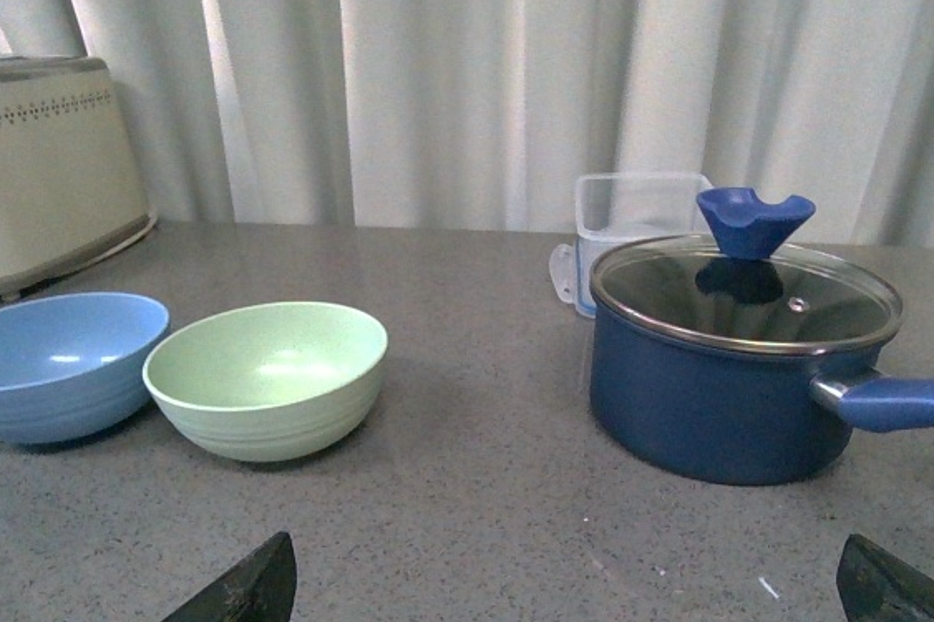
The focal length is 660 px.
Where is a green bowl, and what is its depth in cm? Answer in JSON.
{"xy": [264, 382], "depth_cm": 44.1}
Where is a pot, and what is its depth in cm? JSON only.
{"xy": [737, 377], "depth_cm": 32.8}
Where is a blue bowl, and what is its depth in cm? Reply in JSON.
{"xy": [55, 362], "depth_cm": 45.5}
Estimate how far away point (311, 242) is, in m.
0.75
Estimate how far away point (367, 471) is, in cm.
37.8
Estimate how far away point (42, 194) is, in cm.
61.9
